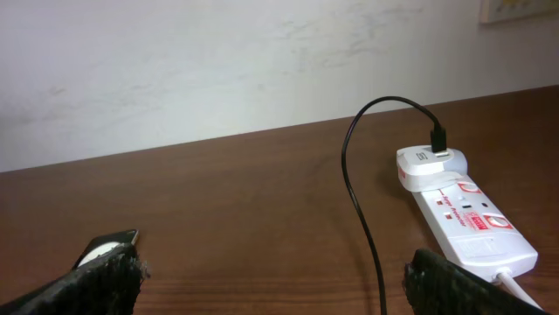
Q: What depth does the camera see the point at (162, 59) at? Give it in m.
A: 0.591
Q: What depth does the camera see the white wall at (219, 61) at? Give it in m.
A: 0.586
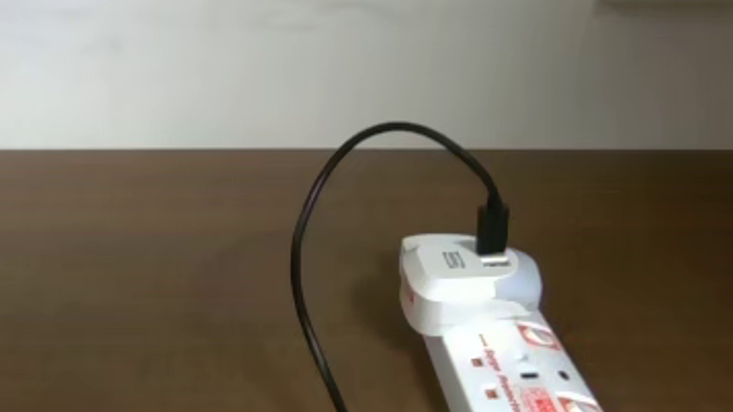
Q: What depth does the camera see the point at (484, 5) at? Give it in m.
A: 0.608
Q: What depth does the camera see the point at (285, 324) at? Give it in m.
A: 0.399
